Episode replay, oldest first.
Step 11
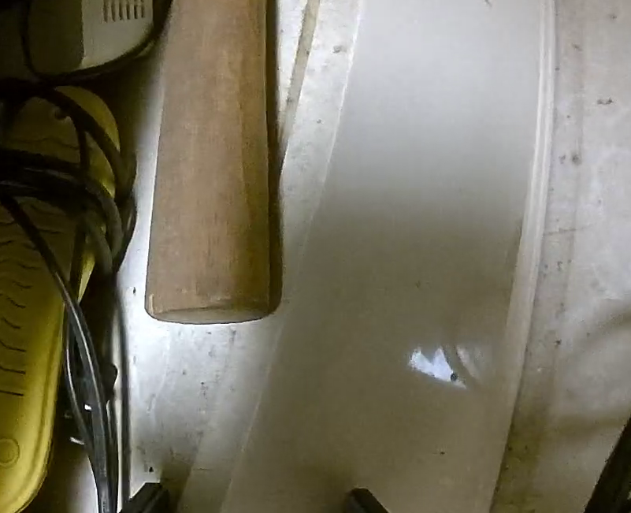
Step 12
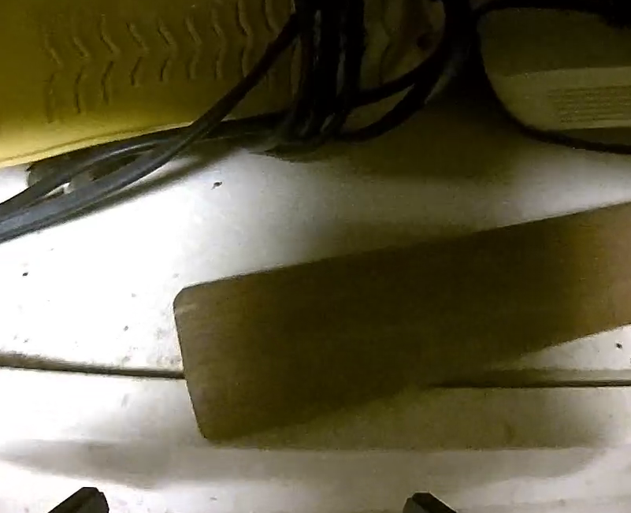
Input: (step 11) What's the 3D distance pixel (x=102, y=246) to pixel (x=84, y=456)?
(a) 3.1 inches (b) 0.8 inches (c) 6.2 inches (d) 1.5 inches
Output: a
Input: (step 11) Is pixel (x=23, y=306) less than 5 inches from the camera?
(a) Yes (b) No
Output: b
